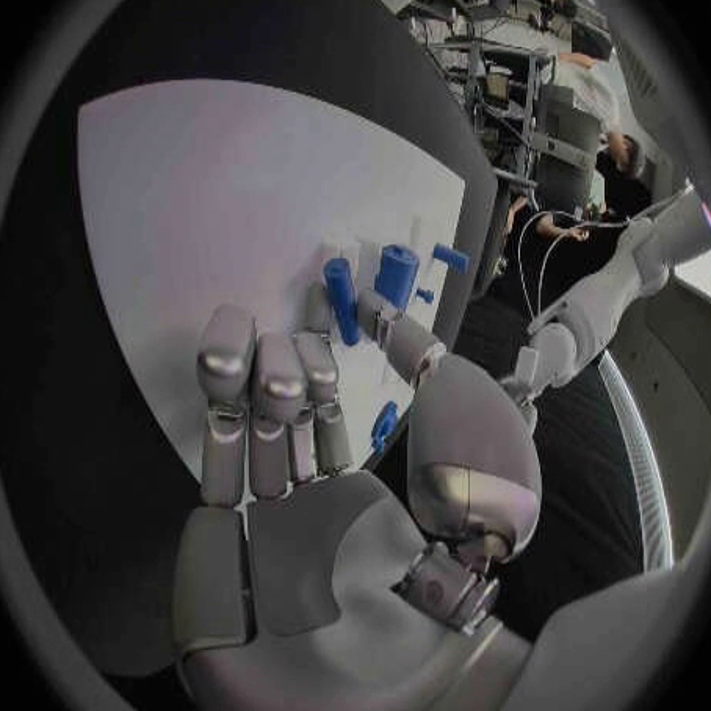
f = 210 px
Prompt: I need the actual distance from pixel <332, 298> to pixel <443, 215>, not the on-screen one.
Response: 20.4 centimeters

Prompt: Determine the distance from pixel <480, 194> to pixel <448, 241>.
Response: 19.3 centimeters

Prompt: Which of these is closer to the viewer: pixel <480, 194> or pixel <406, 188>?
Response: pixel <406, 188>

